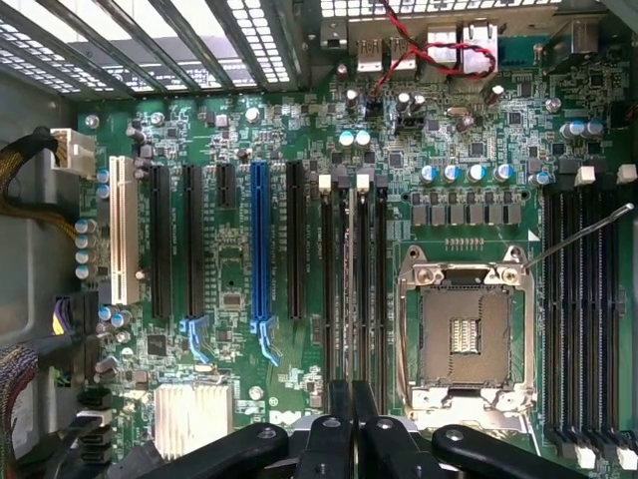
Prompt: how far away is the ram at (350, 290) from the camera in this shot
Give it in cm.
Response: about 22.1 cm

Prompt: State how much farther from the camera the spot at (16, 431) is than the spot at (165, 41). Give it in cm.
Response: about 3.4 cm

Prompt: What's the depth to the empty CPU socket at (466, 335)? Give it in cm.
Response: about 22.3 cm

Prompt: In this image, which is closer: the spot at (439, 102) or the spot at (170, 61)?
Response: the spot at (170, 61)

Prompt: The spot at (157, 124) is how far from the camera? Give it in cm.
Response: about 23.6 cm

